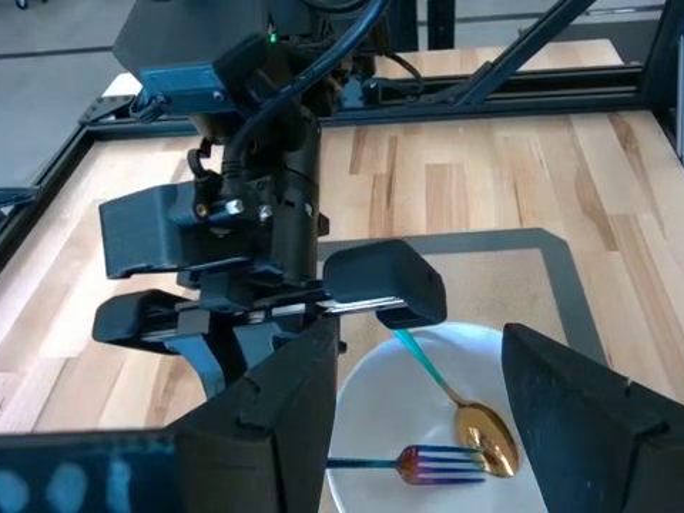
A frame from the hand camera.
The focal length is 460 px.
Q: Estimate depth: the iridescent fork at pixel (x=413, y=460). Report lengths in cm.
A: Looks like 28.0 cm.
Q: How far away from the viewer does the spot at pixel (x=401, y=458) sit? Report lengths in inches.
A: I'd say 11.3 in.
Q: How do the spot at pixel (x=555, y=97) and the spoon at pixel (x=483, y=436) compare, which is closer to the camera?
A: That's the spoon at pixel (x=483, y=436).
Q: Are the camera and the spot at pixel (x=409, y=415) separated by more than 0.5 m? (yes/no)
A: no
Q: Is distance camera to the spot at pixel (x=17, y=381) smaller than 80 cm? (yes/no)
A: yes
